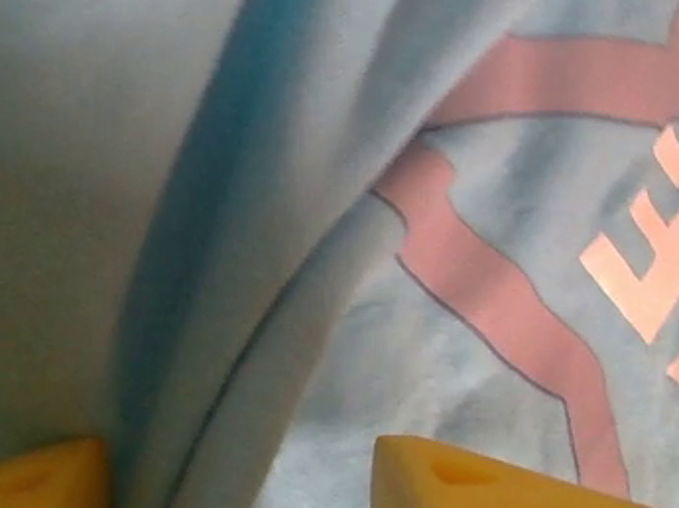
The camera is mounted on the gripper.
Q: To blur out the pale lettering at (660,274) for privacy, which half of the image can stay sharp, left or right?
A: left
Q: If this photo were rotated 180 degrees, would the pale lettering at (660,274) end up left of centre?
A: yes
